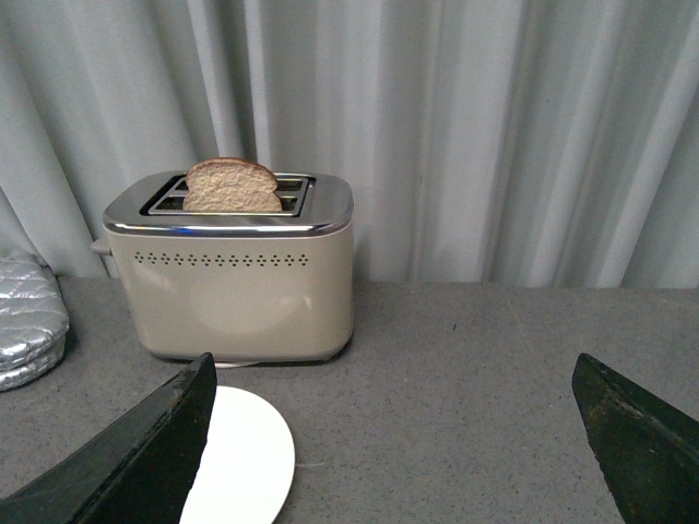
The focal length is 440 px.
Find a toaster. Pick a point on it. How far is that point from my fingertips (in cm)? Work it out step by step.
Where the fingertips would meet: pixel (384, 365), depth: about 10.0 cm
Toaster: pixel (246, 288), depth: about 43.5 cm
Ahead = object depth - fingertip depth = 43.5 - 10.0 = 33.5 cm
Right of the fingertips: about -11.1 cm
Down from the fingertips: about -0.1 cm
Straight-line distance = sqrt(ahead^2 + right^2 + down^2) = sqrt(33.5^2 + (-11.1)^2 + (-0.1)^2) = 35.3 cm
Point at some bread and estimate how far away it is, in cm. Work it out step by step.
Position in the image: (224, 185)
Opposite edges: (187, 185), (276, 184)
Apparent size = sqrt((276 - 187)^2 + (185 - 184)^2) = 89 px
Physical size: about 9.0 cm
Distance from the camera = focal length * physical size / apparent size = 440 * 9.0 / 89 = 44.5 cm
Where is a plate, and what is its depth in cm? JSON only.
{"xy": [246, 468], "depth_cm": 37.3}
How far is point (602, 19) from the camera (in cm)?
47.5
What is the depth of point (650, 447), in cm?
7.7
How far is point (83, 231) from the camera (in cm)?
63.9
